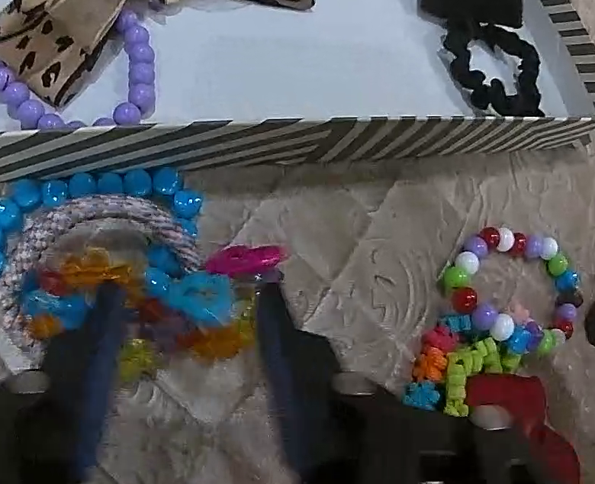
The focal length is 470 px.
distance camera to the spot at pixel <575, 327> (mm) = 191
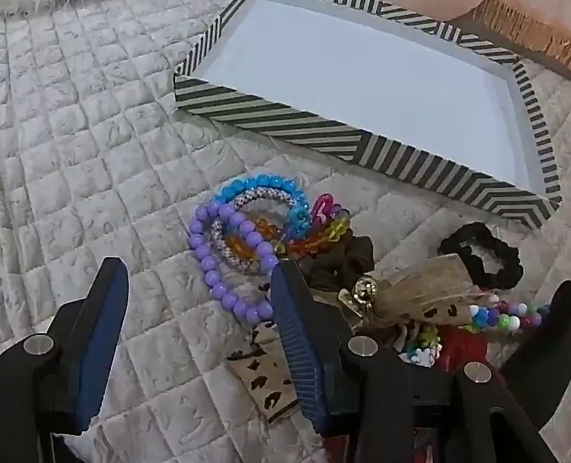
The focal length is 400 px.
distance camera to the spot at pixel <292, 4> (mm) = 414
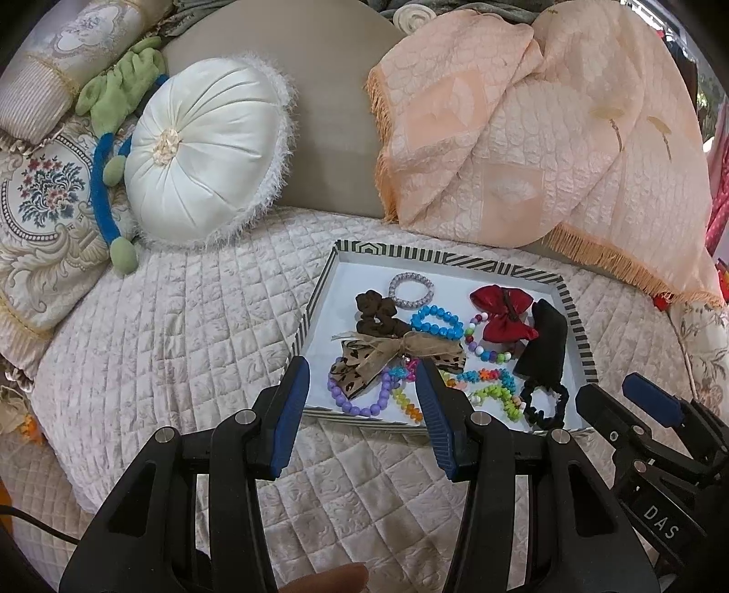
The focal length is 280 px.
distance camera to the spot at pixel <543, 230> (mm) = 367
